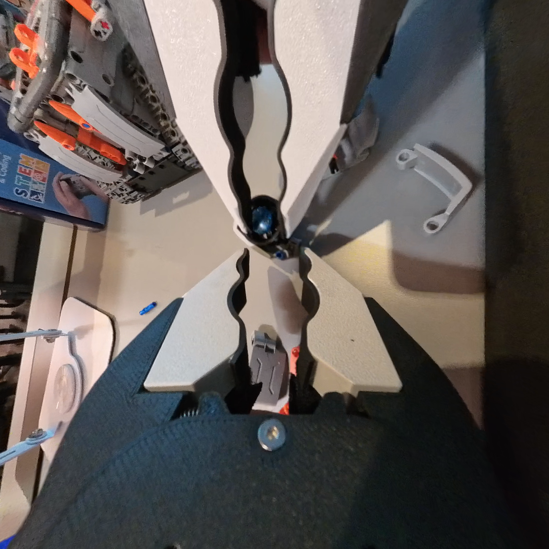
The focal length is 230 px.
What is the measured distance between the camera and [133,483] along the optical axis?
4.2cm

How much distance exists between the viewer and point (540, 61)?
94mm

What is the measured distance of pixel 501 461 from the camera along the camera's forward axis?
9.4cm

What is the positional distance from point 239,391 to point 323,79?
0.167m

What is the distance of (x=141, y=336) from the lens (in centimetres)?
7.7

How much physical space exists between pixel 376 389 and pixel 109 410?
6.9cm

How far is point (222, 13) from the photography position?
7.1 cm

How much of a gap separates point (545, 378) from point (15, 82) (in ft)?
1.163

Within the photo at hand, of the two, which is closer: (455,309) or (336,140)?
(336,140)

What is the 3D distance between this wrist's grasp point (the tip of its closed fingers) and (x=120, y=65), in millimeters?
174

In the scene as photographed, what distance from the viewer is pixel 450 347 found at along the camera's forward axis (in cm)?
11.3

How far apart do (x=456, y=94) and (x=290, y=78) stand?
0.108 meters

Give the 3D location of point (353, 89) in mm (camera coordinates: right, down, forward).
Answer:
(26, -61, 76)

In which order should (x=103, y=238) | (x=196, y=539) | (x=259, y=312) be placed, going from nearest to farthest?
1. (x=196, y=539)
2. (x=259, y=312)
3. (x=103, y=238)

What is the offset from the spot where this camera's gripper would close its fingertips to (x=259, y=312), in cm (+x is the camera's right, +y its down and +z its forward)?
(-1.2, 4.5, 2.3)

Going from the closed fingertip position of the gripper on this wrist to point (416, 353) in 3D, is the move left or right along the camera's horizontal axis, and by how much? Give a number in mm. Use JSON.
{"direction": "right", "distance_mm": 44}

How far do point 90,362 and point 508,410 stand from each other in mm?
391

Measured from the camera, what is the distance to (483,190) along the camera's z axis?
0.374 feet

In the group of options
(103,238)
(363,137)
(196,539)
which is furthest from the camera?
(103,238)

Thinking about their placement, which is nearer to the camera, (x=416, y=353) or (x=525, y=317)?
(x=416, y=353)

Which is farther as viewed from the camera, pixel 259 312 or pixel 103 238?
pixel 103 238

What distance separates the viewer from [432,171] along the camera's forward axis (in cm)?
11.6

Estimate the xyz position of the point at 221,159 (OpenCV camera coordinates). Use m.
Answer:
(-0.024, -0.051, 0.102)

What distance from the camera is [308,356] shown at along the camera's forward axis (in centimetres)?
7.1

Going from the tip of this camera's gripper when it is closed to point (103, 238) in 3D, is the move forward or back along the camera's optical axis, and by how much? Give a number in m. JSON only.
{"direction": "forward", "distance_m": 0.172}

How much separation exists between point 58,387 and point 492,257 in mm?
476

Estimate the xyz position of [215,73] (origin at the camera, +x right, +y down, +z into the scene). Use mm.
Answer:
(-21, -71, 81)
